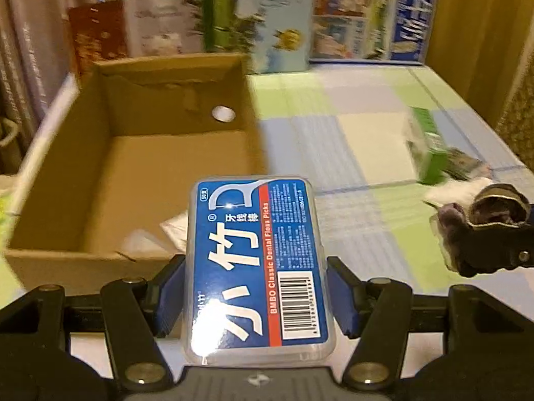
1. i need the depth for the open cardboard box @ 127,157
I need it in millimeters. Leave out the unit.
529
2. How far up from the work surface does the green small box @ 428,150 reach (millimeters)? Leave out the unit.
57
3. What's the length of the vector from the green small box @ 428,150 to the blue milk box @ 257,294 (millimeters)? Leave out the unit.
419
